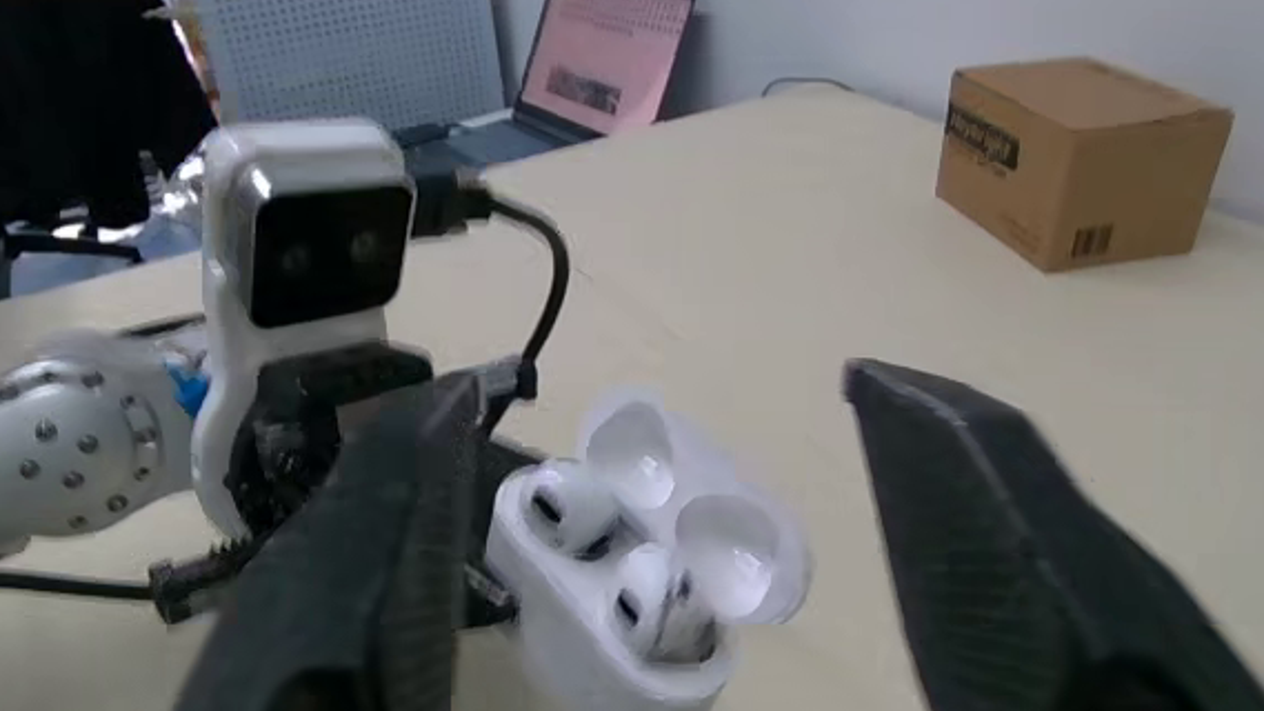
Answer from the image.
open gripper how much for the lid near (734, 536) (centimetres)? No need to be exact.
2

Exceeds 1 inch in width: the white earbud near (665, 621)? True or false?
False

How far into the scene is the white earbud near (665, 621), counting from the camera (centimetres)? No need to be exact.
13

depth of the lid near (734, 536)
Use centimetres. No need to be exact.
14

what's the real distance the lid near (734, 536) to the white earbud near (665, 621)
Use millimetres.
20

